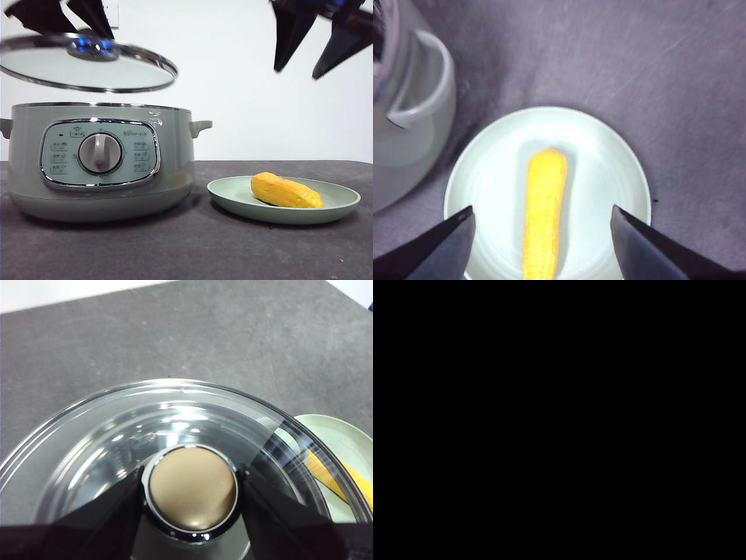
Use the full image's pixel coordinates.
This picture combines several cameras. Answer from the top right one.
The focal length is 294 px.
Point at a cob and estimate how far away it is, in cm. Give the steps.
Location: (543, 220)
Edges: (523, 220), (559, 222)
Apparent span = √((559 - 523)² + (222 - 220)²) = 36 px
Actual span ≈ 3.3 cm
Distance = focal length · actual span / apparent span = 294 · 3.3 / 36 = 26.9 cm
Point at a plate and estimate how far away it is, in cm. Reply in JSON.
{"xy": [486, 177], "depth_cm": 31.7}
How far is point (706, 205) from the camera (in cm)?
30.3
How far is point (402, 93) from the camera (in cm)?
21.9
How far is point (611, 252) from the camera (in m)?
0.292
